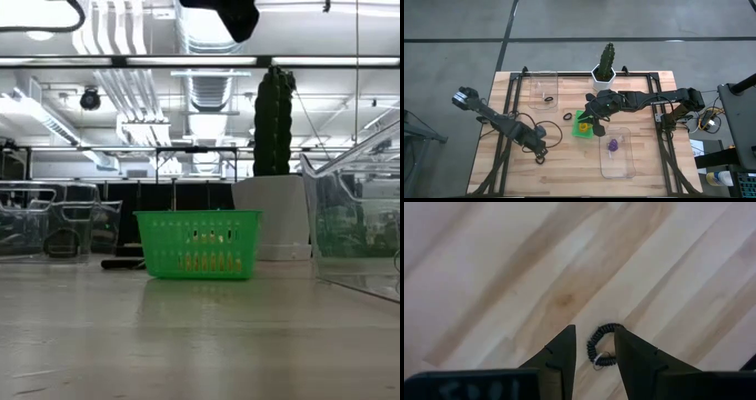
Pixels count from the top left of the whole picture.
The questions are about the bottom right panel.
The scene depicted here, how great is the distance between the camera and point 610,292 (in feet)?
0.631

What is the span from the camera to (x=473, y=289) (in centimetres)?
16.7

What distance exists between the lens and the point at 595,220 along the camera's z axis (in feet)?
0.565

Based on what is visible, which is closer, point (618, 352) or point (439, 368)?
point (618, 352)

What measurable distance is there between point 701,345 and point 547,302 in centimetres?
20.7

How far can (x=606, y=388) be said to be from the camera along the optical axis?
220 millimetres

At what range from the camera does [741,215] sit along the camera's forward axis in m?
0.201

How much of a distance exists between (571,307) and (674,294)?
12.1 cm

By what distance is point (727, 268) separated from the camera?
8.37 inches

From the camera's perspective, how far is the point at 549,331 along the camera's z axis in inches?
7.47

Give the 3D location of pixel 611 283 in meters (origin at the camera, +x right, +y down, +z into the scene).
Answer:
(0.032, -0.021, 0.190)

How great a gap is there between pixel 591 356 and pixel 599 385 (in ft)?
0.157

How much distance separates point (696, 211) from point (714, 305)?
11.4 centimetres

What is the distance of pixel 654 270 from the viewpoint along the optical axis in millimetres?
196

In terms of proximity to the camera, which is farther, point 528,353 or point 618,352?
point 528,353

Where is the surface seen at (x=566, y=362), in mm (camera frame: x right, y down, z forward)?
(-6, 23, 67)

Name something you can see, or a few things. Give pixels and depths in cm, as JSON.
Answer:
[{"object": "coil", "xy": [600, 347], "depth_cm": 20.3}]
